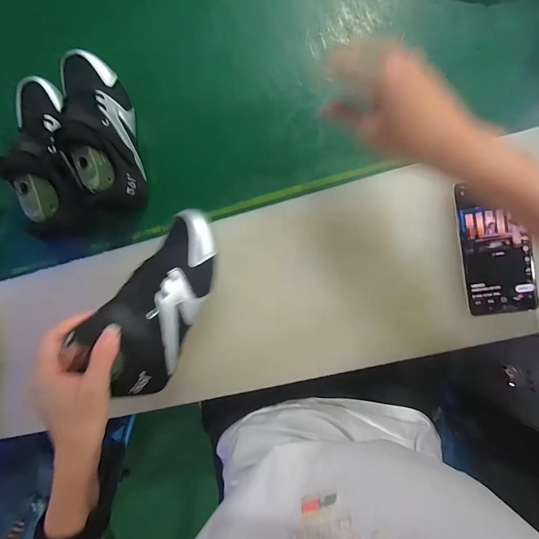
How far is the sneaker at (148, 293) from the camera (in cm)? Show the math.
Edges: (204, 214), (64, 369)
Actual size across the line of sight ≈ 24.1 cm
Size in the image = √((204 - 64)² + (369 - 214)²) = 209 px
Focal length ≈ 290 px
Distance = focal length · actual size / size in the image = 290 · 24.1 / 209 = 33.4 cm
